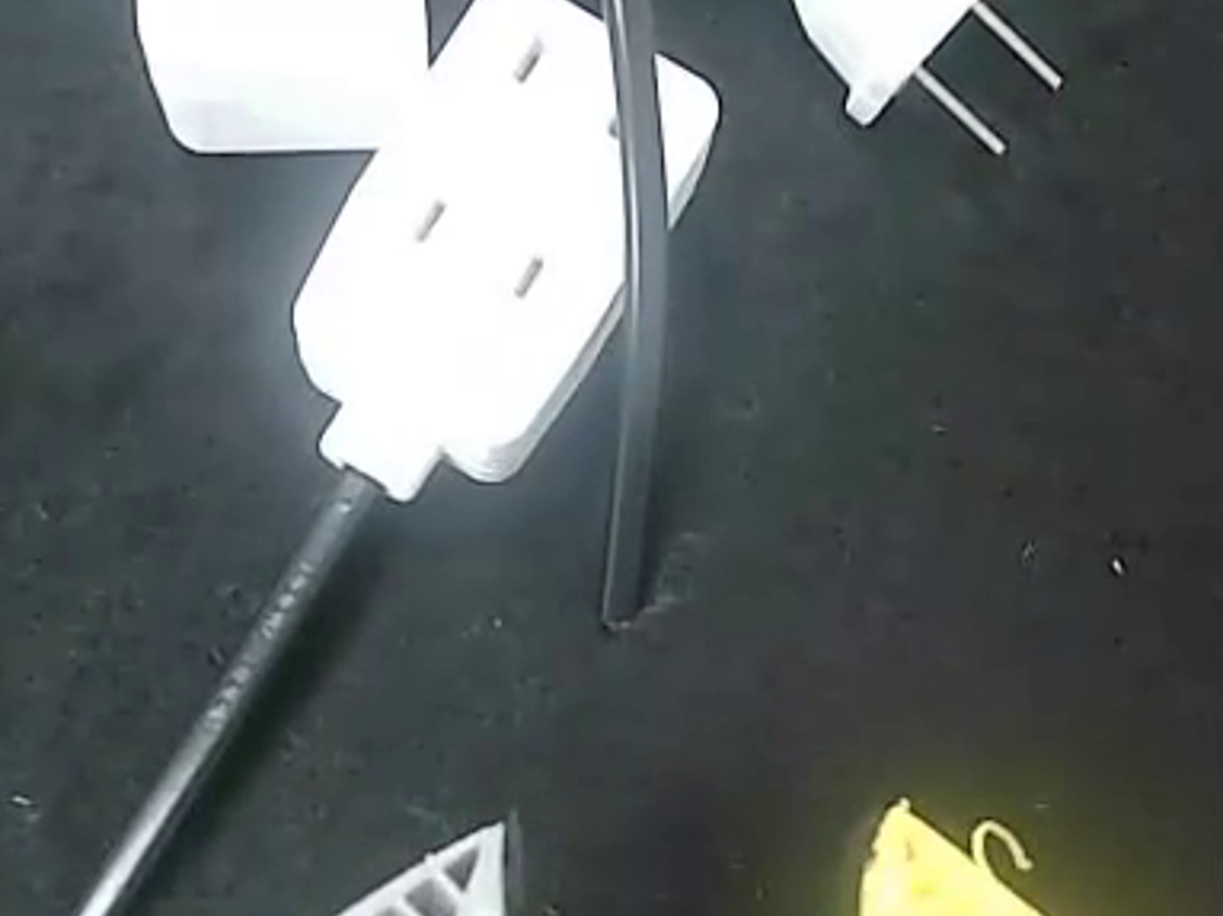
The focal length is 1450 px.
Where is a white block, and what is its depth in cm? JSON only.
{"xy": [276, 20], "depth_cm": 15.1}
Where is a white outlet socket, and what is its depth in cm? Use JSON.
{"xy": [499, 228], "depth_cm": 15.0}
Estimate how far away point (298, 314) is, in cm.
15.0
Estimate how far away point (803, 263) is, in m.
0.18
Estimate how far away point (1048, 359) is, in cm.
18.1
